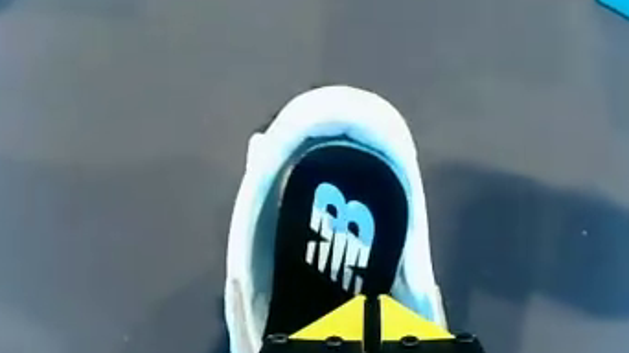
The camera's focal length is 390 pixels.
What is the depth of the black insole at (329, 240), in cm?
15.7
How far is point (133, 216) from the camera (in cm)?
21.5
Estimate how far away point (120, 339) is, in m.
0.197
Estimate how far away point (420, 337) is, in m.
0.089
